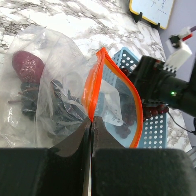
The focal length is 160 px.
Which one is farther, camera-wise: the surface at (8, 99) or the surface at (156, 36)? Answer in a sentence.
Of the surface at (8, 99) and the surface at (156, 36), the more remote from the camera is the surface at (156, 36).
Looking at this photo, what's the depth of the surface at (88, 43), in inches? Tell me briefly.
The surface at (88, 43) is at a depth of 17.3 inches.
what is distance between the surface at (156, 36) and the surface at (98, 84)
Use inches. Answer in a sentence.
The estimated distance from the surface at (98, 84) to the surface at (156, 36) is 28.6 inches.
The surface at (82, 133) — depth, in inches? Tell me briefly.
The surface at (82, 133) sits 3.9 inches from the camera.
